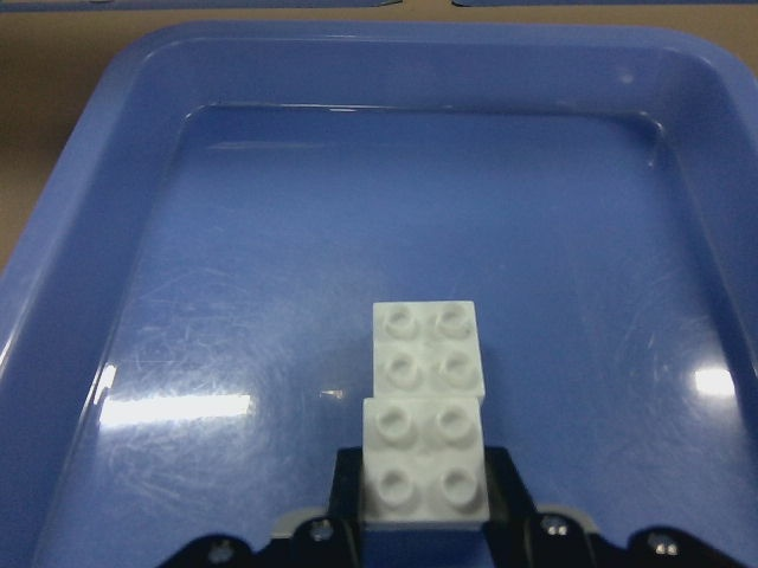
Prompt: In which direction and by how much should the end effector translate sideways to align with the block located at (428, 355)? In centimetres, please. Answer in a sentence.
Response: The lateral shift required before the jaws line up with the block located at (428, 355) is 0.2 centimetres right.

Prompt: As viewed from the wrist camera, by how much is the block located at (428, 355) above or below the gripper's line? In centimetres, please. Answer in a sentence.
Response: Relative to where the jaws point in the wrist view, the block located at (428, 355) is 3.6 centimetres up.

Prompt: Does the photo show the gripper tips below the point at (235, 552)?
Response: No.

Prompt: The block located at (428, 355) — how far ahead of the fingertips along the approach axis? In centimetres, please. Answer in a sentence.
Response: The forward distance from the fingertips along the tool axis to the block located at (428, 355) is 0.7 centimetres.

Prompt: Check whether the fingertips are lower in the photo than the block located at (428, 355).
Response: Yes.

